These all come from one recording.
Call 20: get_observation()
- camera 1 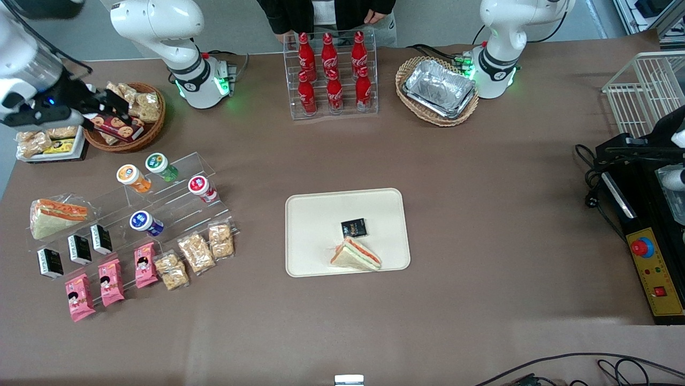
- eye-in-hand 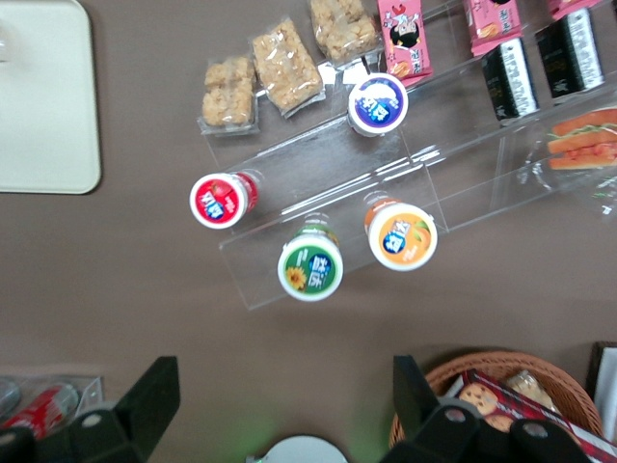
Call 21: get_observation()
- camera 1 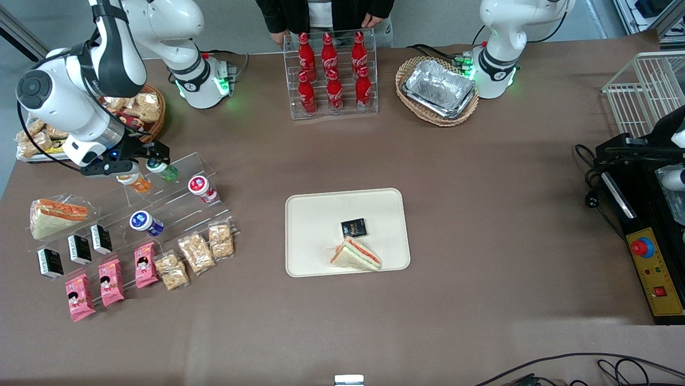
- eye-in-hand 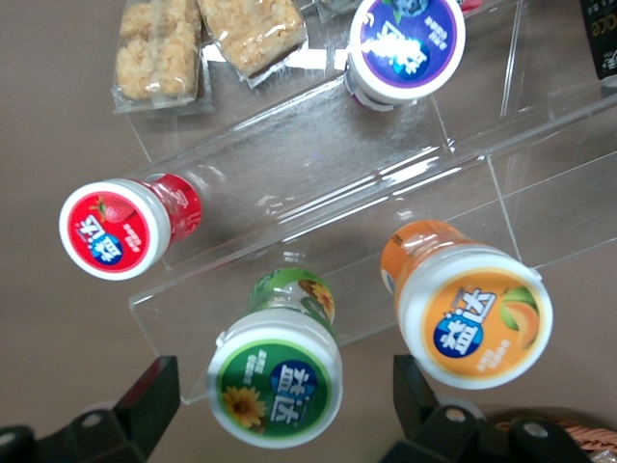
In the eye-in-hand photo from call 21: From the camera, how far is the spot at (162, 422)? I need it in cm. About 12.5cm.
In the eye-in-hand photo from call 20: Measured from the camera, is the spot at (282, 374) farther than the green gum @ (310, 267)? Yes.
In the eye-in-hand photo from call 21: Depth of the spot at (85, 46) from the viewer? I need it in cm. About 34.3cm.
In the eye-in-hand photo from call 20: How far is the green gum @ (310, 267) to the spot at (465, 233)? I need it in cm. About 31.1cm.
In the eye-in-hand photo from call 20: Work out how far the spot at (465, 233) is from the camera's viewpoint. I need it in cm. About 53.0cm.
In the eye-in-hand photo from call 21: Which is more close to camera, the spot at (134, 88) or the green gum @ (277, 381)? The green gum @ (277, 381).
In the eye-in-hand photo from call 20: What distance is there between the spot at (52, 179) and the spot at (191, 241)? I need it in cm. About 22.6cm.
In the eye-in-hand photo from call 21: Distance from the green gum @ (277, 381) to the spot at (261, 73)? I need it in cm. About 26.5cm.
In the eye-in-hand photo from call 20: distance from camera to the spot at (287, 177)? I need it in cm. About 52.8cm.
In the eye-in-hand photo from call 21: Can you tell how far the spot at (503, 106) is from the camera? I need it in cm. About 33.7cm.
